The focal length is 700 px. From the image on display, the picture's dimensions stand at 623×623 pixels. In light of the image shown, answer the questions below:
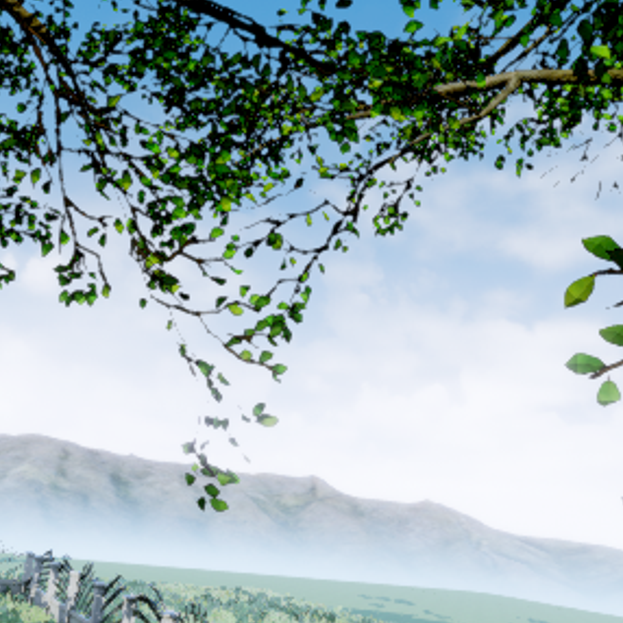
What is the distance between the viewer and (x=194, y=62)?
10102 millimetres

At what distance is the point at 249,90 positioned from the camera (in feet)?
31.6

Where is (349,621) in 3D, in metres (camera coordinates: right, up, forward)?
(1.59, -16.53, 39.00)

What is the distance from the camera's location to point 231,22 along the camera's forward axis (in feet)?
29.0

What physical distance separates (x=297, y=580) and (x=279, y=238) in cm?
6895

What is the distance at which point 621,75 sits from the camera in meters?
16.9

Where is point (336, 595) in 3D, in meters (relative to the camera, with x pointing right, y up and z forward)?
(1.46, -24.35, 62.48)

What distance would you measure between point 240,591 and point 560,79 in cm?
4181

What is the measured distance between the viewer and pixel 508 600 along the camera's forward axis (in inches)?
3357

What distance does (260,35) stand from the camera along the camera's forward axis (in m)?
8.88

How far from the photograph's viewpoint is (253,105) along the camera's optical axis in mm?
19875

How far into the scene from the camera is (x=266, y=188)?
13.9 meters

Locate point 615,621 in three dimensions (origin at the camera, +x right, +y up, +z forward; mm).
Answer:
(27197, -28608, 71846)

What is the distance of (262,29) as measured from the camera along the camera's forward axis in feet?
31.5
